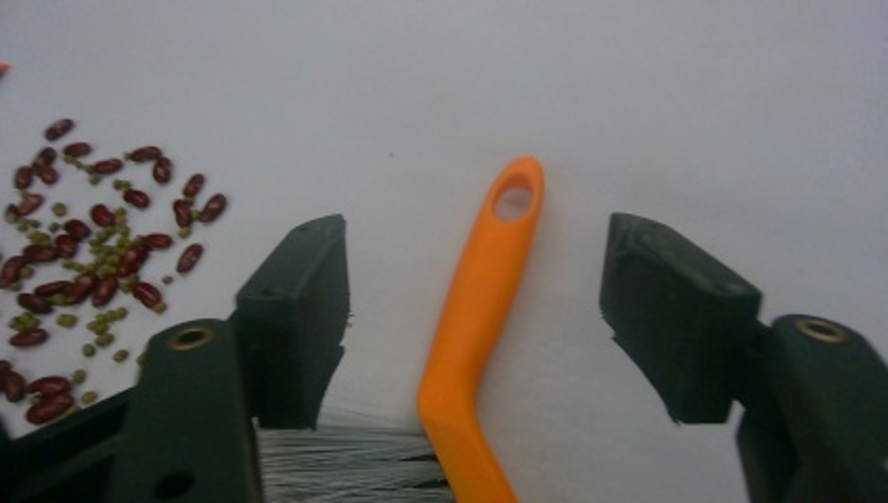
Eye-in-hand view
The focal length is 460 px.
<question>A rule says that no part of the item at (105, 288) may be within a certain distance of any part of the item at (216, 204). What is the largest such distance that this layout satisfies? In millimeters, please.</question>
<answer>43 millimeters.</answer>
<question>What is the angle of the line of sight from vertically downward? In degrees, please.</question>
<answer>30 degrees.</answer>
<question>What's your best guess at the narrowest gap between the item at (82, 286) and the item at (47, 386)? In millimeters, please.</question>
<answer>33 millimeters.</answer>
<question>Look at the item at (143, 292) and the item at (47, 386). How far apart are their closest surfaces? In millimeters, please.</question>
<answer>38 millimeters.</answer>
